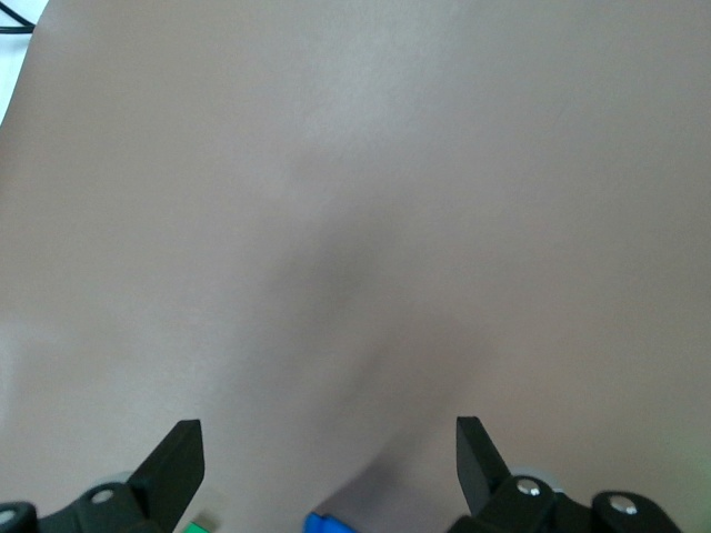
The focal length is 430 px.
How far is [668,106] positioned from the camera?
43.7cm

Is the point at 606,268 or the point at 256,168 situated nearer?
the point at 256,168

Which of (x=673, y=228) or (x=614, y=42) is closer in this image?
(x=614, y=42)

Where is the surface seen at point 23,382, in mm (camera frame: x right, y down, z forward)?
(-398, 136, 506)

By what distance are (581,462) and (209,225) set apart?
21.70 inches

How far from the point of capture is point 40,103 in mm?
422

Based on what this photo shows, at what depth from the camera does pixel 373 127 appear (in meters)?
0.437

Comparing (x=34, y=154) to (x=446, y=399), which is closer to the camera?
(x=34, y=154)

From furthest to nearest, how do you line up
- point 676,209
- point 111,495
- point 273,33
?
point 676,209 > point 273,33 > point 111,495

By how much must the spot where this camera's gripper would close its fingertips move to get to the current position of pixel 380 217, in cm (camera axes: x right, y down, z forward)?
(3.5, -11.5, 29.9)

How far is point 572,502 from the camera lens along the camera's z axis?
0.107m

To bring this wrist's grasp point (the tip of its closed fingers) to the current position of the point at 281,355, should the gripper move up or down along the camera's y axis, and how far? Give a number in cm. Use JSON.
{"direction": "down", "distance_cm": 4.3}

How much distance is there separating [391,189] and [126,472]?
48.9 centimetres

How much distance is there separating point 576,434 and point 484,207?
0.324 metres

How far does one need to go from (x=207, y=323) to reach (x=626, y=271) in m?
0.482

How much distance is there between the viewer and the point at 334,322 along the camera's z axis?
0.496 metres

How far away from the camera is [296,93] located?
16.77 inches

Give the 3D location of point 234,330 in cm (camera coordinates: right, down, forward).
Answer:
(-14.2, 7.2, 49.6)

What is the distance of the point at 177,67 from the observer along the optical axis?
0.416m

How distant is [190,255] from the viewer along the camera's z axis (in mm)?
470

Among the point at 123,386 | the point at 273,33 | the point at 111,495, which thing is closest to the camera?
the point at 111,495

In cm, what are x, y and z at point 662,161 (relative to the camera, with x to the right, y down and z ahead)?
(32.4, -11.4, 45.2)

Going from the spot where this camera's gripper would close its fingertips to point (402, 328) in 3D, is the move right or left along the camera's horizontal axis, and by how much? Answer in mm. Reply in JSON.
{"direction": "right", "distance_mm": 62}

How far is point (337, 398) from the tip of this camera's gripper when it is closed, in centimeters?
37.3

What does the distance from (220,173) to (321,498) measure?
1.412ft

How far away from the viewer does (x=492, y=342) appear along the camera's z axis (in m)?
0.507

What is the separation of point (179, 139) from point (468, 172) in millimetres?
300
